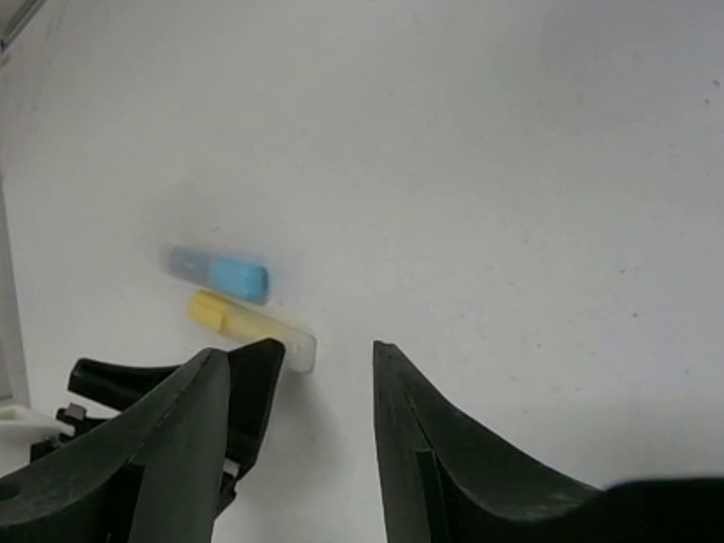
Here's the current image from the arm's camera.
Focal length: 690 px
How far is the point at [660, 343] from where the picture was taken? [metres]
It's roughly 0.269 m from the lens.
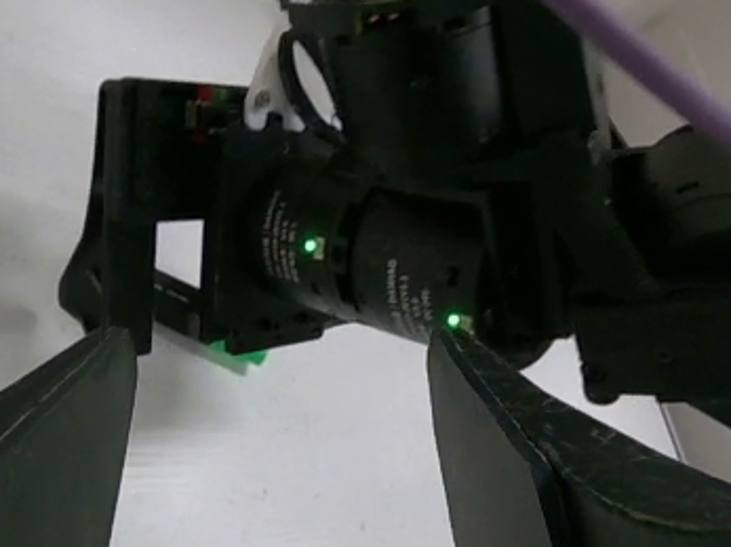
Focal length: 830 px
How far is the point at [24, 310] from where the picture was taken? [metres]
It's roughly 0.354 m from the lens.
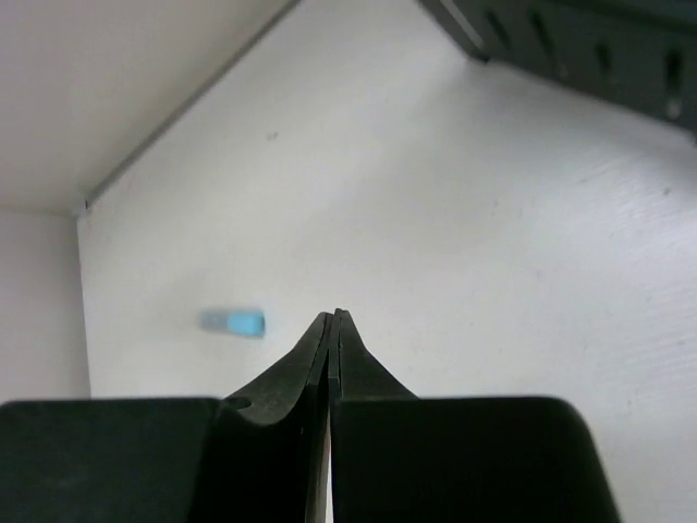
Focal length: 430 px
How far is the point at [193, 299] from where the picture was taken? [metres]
It's roughly 0.537 m from the lens.
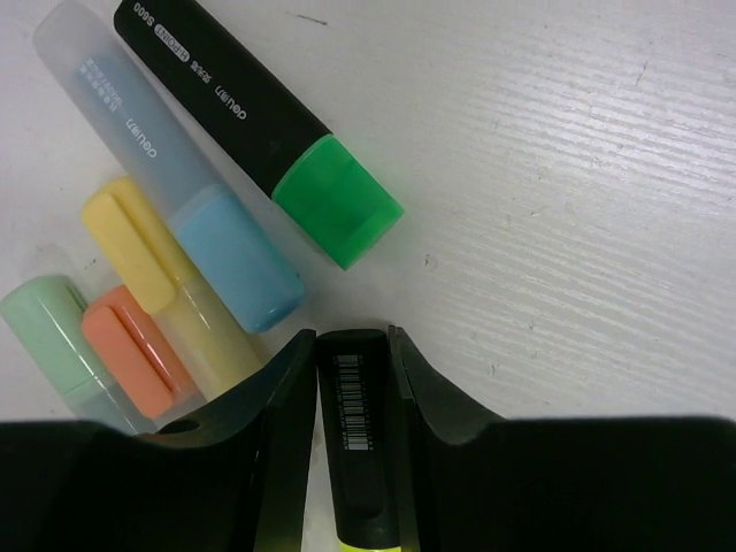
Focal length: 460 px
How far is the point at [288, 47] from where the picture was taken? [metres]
It's roughly 0.139 m from the lens.
